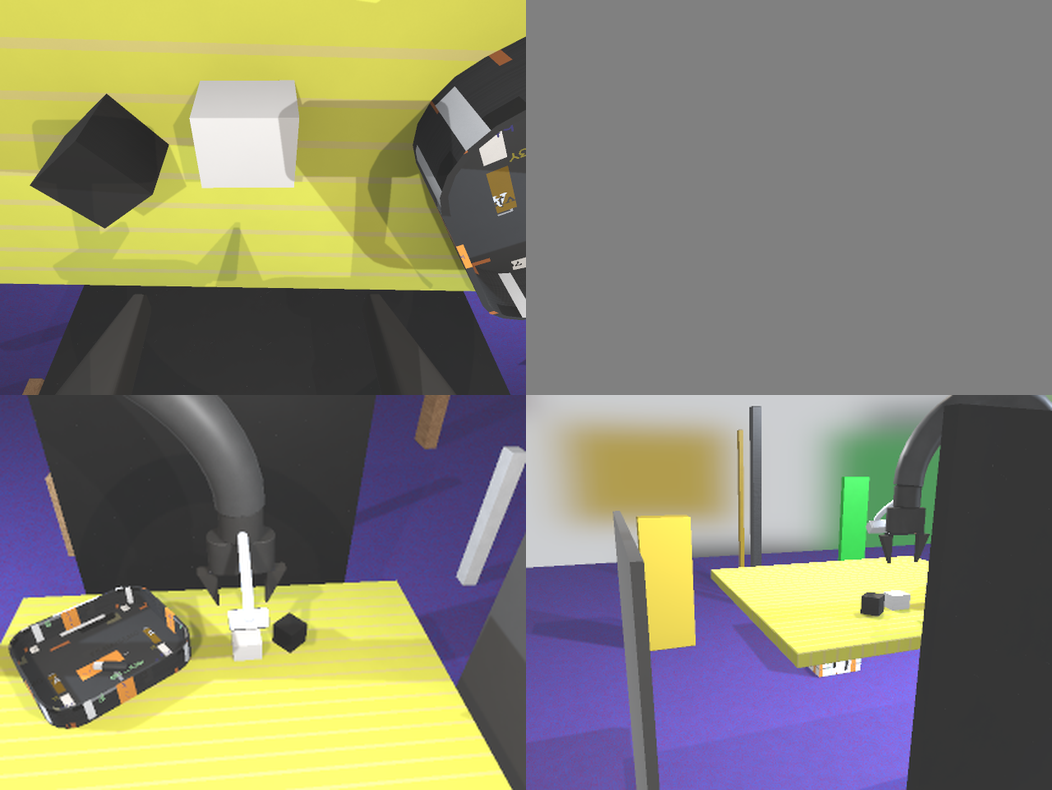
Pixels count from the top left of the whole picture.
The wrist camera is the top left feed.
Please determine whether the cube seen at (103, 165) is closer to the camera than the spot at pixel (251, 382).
yep
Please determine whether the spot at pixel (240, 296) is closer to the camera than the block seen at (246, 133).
nope
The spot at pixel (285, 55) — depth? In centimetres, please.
17
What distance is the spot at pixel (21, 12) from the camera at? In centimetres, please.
15
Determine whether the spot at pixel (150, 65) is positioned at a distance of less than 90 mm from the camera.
nope
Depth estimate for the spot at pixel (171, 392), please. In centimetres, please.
57
